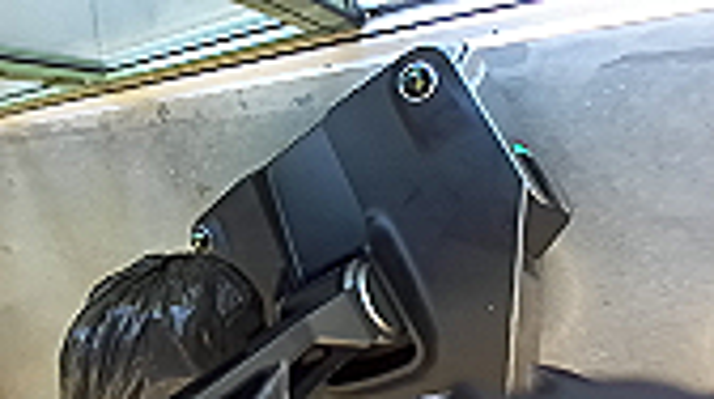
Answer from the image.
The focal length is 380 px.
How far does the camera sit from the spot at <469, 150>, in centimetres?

49.4

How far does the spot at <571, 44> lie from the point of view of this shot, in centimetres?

68.0

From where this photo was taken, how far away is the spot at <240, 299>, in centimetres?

50.4

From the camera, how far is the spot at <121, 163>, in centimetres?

143.3

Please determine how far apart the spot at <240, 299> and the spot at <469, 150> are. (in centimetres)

35.6

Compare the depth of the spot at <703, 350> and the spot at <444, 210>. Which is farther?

spot at <703, 350>

